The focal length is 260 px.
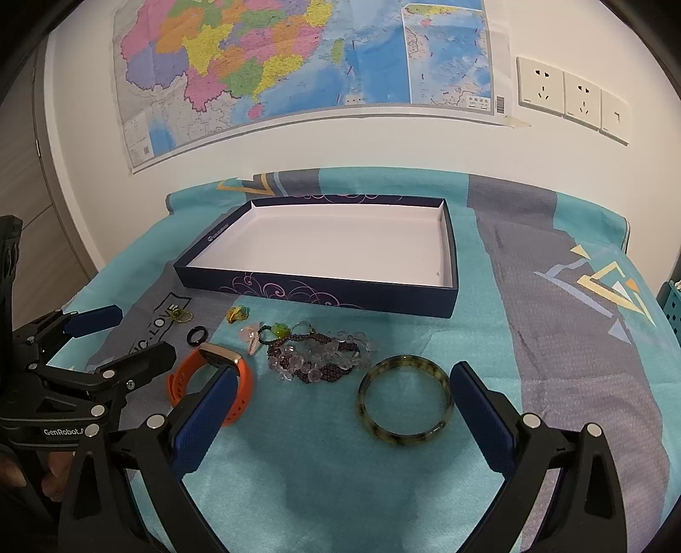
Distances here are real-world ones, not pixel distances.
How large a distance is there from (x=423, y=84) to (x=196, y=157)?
0.488 metres

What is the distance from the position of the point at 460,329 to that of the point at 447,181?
282 millimetres

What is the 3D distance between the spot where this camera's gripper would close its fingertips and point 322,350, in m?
0.057

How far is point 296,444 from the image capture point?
0.450 ft

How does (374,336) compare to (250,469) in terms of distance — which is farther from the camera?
(374,336)

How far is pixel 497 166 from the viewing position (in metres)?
0.332

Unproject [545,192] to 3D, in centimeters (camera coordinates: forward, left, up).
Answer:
(31.2, -34.2, 17.1)

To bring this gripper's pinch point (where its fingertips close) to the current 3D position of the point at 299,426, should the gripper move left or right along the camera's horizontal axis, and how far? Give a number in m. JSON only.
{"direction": "left", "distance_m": 0.028}

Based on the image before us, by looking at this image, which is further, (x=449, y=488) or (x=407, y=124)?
(x=407, y=124)

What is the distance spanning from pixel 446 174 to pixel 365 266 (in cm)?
24.2

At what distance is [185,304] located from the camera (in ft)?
0.819

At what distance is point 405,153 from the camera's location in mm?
371

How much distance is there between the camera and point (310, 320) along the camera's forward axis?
21.5 cm

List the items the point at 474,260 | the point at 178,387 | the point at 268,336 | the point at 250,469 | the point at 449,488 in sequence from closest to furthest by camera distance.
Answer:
1. the point at 449,488
2. the point at 250,469
3. the point at 178,387
4. the point at 268,336
5. the point at 474,260

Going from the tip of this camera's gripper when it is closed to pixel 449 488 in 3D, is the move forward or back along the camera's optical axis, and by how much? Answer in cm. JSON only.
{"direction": "back", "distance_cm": 2.5}

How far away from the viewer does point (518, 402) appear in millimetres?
132

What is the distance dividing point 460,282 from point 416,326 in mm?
72

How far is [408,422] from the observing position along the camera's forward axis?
0.461 feet

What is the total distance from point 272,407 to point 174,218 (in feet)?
1.750

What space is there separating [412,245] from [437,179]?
170mm

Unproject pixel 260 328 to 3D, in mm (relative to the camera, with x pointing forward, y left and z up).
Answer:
(214, 69, -29)

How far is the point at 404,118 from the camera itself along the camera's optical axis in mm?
334

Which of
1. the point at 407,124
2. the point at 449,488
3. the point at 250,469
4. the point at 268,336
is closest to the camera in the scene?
the point at 449,488

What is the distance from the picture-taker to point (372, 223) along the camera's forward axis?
328 millimetres

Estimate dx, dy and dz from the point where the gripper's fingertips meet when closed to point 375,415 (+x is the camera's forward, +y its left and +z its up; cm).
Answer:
(1.8, -1.9, -3.8)

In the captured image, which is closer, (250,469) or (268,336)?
(250,469)

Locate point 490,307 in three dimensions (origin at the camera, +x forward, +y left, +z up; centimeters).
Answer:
(20.0, -12.9, -1.2)
